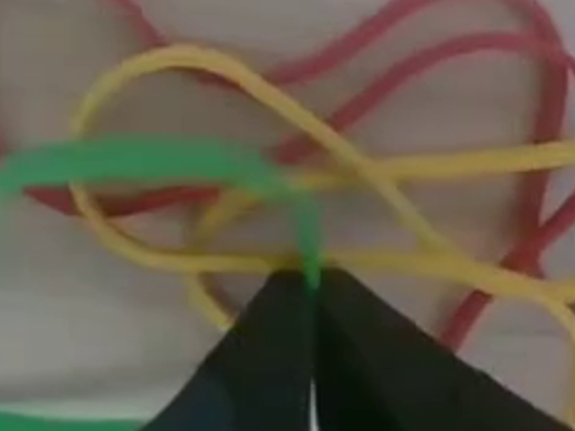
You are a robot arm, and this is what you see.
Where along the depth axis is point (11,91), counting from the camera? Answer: That's 100 mm.
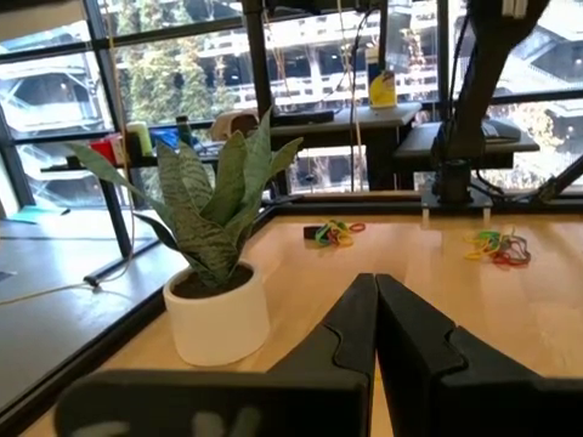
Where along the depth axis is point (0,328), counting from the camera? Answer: That's 2377 mm.
